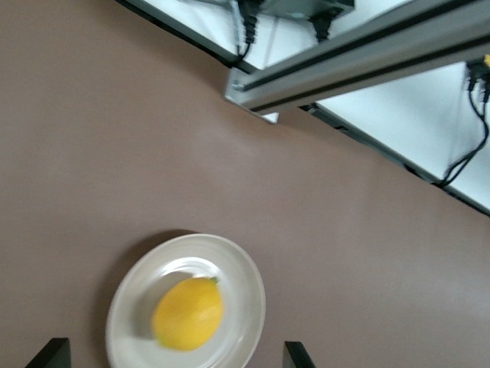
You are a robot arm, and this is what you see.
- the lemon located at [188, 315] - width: 0.07m.
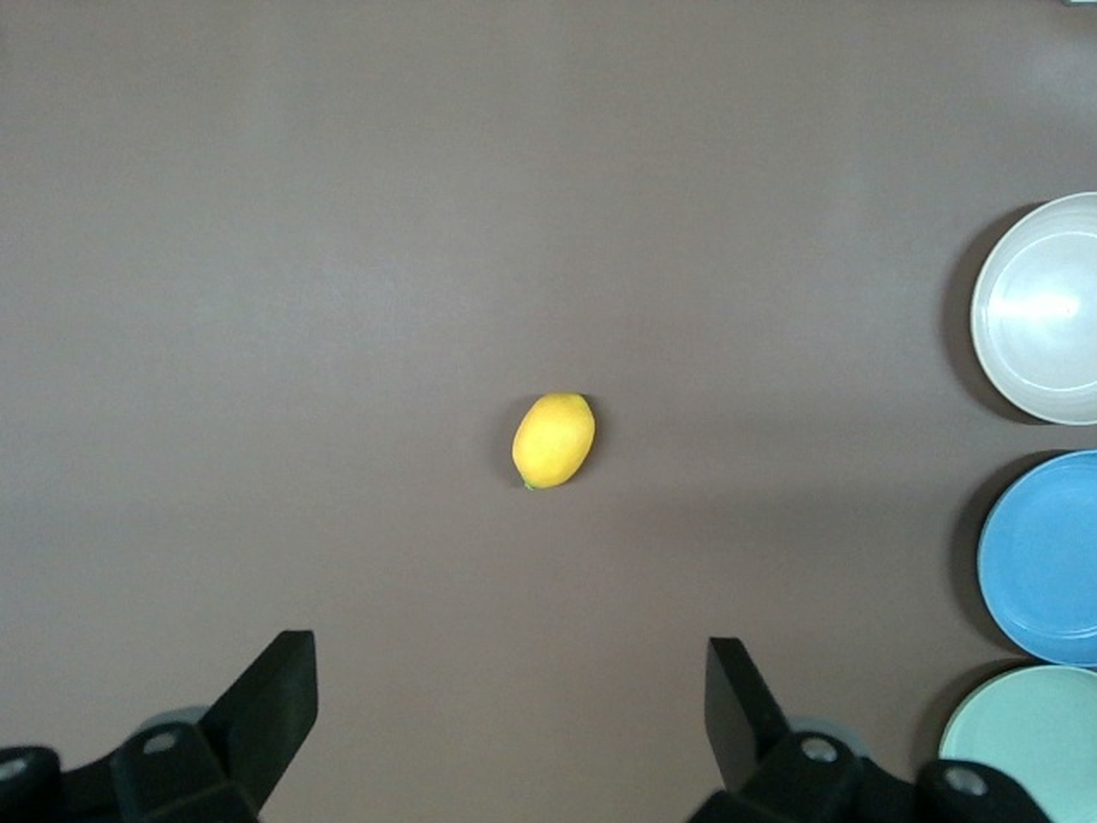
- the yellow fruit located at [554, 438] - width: 0.06m.
